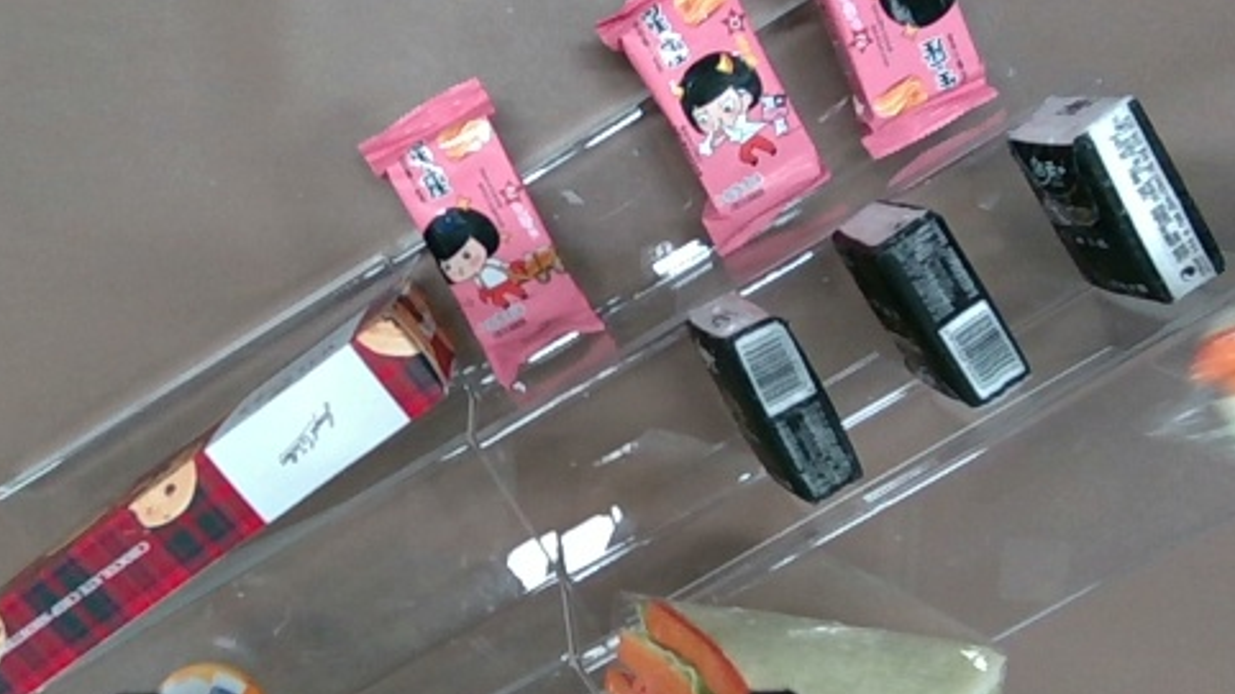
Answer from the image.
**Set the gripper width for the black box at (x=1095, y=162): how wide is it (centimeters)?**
Around 4.9 centimeters

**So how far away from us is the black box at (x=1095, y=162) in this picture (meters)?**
Around 0.340 meters

